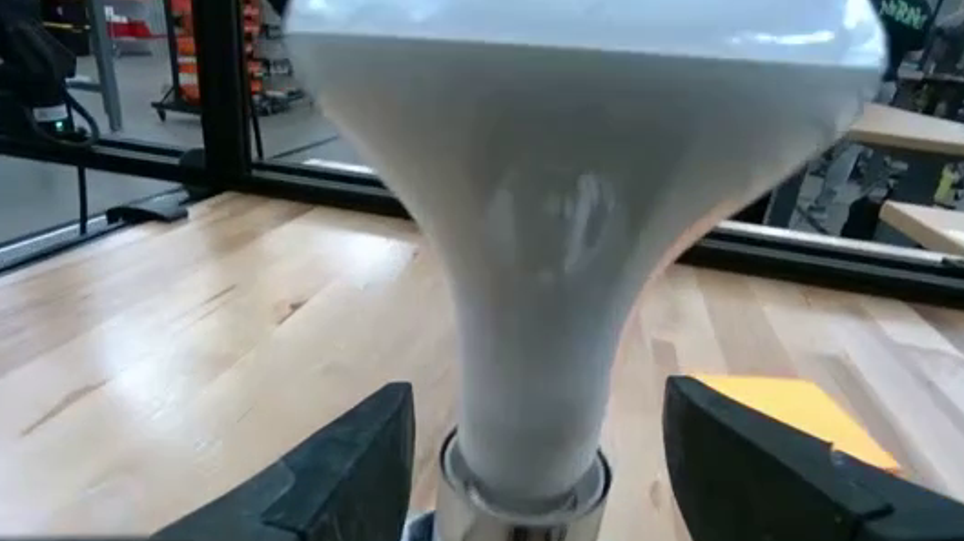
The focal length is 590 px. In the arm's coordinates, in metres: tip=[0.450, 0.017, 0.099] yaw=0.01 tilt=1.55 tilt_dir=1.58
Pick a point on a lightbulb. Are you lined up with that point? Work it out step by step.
Lightbulb: at (574, 203)
Where the gripper would land if lowered vertically: below the image
Offset right in the image ≈ -0.005 m
Offset up in the image ≈ -0.024 m, after correcting for the viewing angle (in raw pixels, the point is above the landing spot)
Image right, in the arm's axes = (cos(yaw), sin(yaw)) = (cos(0.01), sin(0.01)) = (1.000, 0.010)
Image up, in the arm's axes = (-sin(yaw), cos(yaw)) = (-0.010, 1.000)
Move = offset right × image right + offset up × image up = -0.005 × (1.000, 0.010) + (-0.024) × (-0.010, 1.000) = (-0.005, -0.024) m
New position = tip + move = (0.450, 0.017) + (-0.005, -0.024) = (0.445, -0.007) m
Length of the move = √((-0.005)² + (-0.024)²) = 0.025 m
Lined up (within 0.02 m)? 0.025 ≥ 0.02, so no
